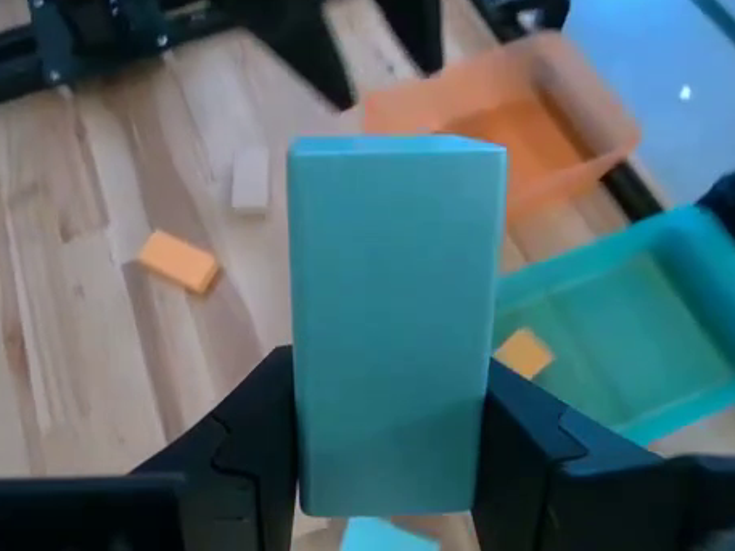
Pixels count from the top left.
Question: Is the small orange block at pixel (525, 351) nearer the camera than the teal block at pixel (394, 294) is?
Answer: no

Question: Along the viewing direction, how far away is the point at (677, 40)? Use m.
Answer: About 1.744 m.

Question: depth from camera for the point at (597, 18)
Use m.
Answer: Roughly 1.779 m.

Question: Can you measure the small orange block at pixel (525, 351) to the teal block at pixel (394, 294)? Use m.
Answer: 0.324 m or so.

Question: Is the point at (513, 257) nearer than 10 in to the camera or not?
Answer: no

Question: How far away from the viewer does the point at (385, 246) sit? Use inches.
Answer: 2.9 in, roughly.

